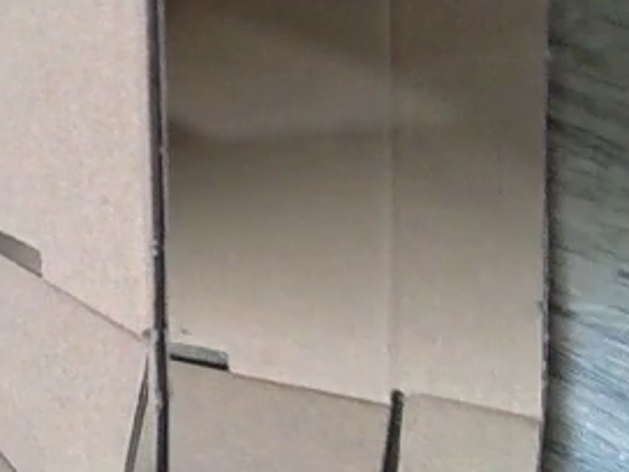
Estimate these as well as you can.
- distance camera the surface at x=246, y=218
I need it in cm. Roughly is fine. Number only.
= 19
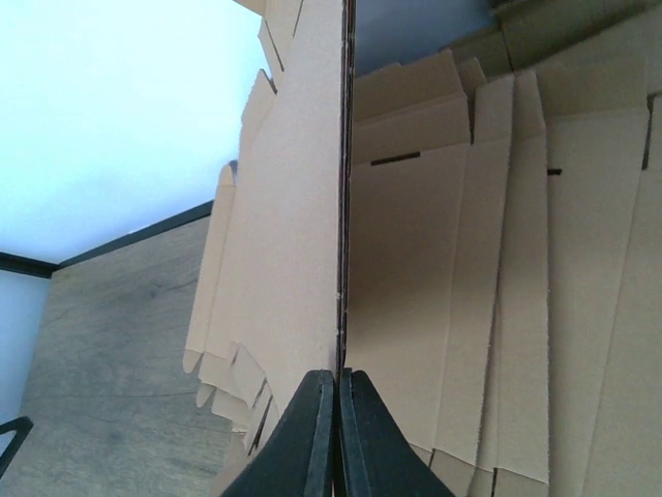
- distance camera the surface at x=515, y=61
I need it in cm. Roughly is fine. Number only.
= 29
